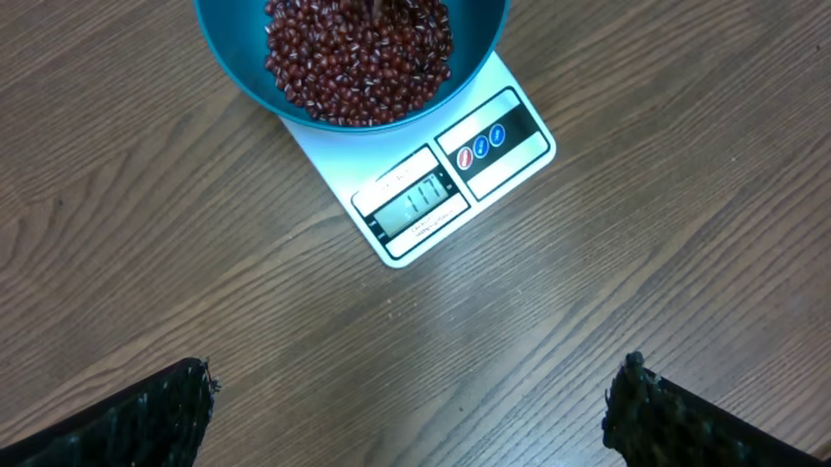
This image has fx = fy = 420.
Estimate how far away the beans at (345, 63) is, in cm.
26.8
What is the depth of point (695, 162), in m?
0.325
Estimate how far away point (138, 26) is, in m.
0.319
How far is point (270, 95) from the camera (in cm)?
25.0
